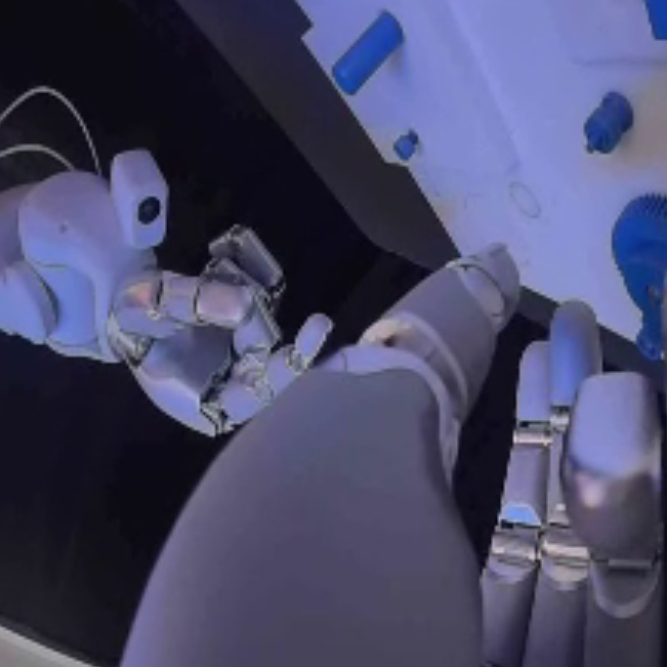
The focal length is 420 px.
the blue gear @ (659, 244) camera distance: 130 mm
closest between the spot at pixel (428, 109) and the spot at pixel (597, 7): the spot at pixel (597, 7)
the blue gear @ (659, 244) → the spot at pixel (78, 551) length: 1816 mm
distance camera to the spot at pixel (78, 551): 1389 mm
